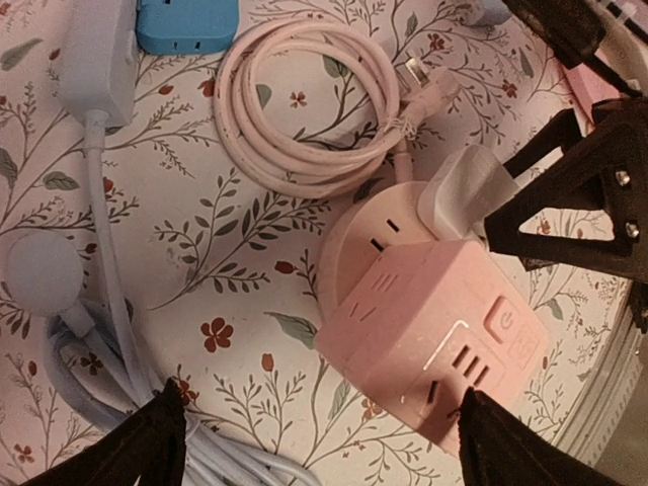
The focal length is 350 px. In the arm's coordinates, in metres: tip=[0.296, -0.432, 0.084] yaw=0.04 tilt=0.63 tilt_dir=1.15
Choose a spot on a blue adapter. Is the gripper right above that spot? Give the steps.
Blue adapter: pixel (172, 25)
Where the gripper would land: (276, 356)
Gap right in the image: about -0.063 m
Gap up in the image: about 0.169 m
Image right, in the arm's axes = (cos(yaw), sin(yaw)) = (cos(0.04), sin(0.04)) = (0.999, 0.040)
Image up, in the arm's axes = (-sin(yaw), cos(yaw)) = (-0.040, 0.999)
Move = gap right * image right + gap up * image up = -0.063 * (0.999, 0.040) + 0.169 * (-0.040, 0.999) = (-0.070, 0.166) m
New position = tip + move = (0.296, -0.432) + (-0.070, 0.166) = (0.226, -0.266) m
Length of the move = sqrt((-0.070)^2 + 0.166^2) = 0.180 m
Lined up (within 0.02 m)? 0.180 >= 0.02, so no
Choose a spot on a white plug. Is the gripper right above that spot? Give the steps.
White plug: pixel (99, 50)
Where the gripper would land: (276, 356)
Gap right in the image: about -0.090 m
Gap up in the image: about 0.136 m
Image right, in the arm's axes = (cos(yaw), sin(yaw)) = (cos(0.04), sin(0.04)) = (0.999, 0.040)
Image up, in the arm's axes = (-sin(yaw), cos(yaw)) = (-0.040, 0.999)
Move = gap right * image right + gap up * image up = -0.090 * (0.999, 0.040) + 0.136 * (-0.040, 0.999) = (-0.095, 0.132) m
New position = tip + move = (0.296, -0.432) + (-0.095, 0.132) = (0.201, -0.300) m
Length of the move = sqrt((-0.095)^2 + 0.132^2) = 0.163 m
Lined up (within 0.02 m)? 0.163 >= 0.02, so no
